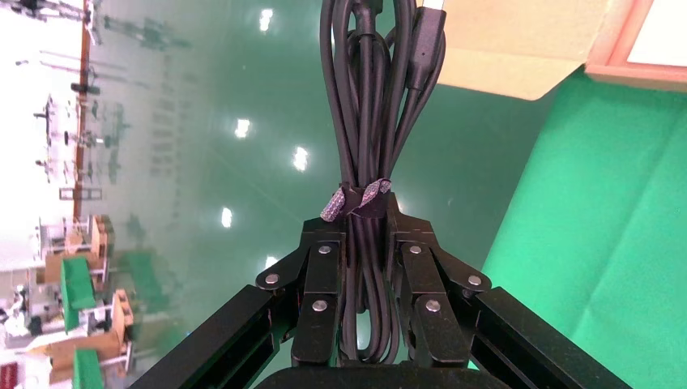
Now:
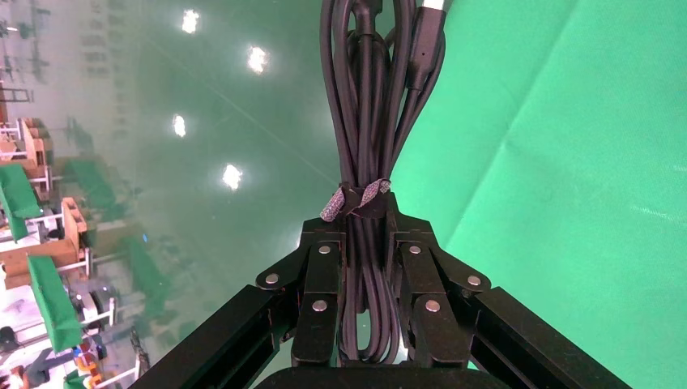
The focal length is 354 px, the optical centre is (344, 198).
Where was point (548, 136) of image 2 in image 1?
[631, 304]
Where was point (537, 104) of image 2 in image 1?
[615, 274]
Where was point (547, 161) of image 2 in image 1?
[634, 329]
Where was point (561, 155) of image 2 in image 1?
[649, 324]
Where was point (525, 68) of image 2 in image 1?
[597, 240]
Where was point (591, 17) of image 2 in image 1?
[657, 203]
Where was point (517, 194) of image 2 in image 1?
[606, 357]
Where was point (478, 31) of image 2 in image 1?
[546, 203]
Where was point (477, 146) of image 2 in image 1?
[556, 305]
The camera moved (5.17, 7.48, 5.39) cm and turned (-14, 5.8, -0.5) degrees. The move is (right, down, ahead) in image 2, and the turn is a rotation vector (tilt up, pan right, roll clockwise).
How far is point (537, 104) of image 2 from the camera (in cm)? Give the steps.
Same point in image 1: (615, 274)
Lens distortion: small
Corrected for the turn = (615, 274) rotated by (14, -5.8, 0.5) degrees = (557, 186)
Parallax in y = 186 - 104 = 82 px
Pixels from centre = 186 - 198 = -12 px
Depth = (focal length × move down - pixels from centre × move ahead) / parallax = (354 × 7.48 - (-12) × 5.39) / 82 = (2647.92 - (-64.68)) / 82 = 2712.6 / 82 = 33.1 cm
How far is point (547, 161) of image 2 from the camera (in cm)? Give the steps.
Same point in image 1: (634, 329)
Lens distortion: small
Corrected for the turn = (634, 329) rotated by (14, -5.8, 0.5) degrees = (564, 234)
Parallax in y = 234 - 161 = 73 px
Pixels from centre = 234 - 198 = 36 px
Depth = (focal length × move down - pixels from centre × move ahead) / parallax = (354 × 7.48 - 36 × 5.39) / 73 = (2647.92 - 194.04) / 73 = 2453.88 / 73 = 33.6 cm
